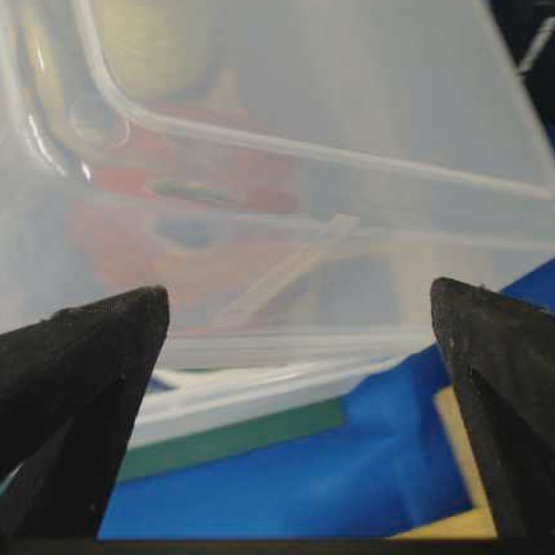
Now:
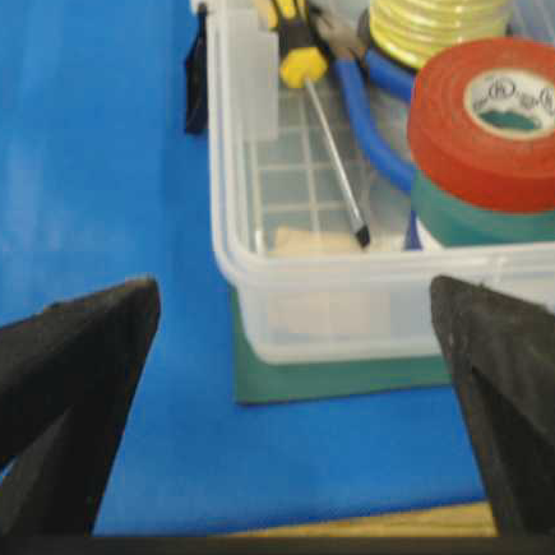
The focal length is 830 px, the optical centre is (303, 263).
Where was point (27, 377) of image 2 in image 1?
on the gripper
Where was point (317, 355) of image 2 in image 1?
hidden
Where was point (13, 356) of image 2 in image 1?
on the gripper
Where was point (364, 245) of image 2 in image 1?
hidden
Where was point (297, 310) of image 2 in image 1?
out of view
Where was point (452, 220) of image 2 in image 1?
hidden
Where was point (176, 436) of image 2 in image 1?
out of view
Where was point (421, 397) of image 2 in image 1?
[140, 494]
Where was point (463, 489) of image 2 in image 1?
out of view
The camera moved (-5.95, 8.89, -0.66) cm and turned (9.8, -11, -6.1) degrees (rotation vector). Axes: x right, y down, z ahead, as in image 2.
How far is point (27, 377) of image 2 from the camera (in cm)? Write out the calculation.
Same point in image 1: it moves with the camera, so can't triangulate
Depth ≈ 9.8 cm
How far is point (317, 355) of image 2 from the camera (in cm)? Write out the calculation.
Same point in image 1: hidden, so can't triangulate
Depth ≈ 31.7 cm
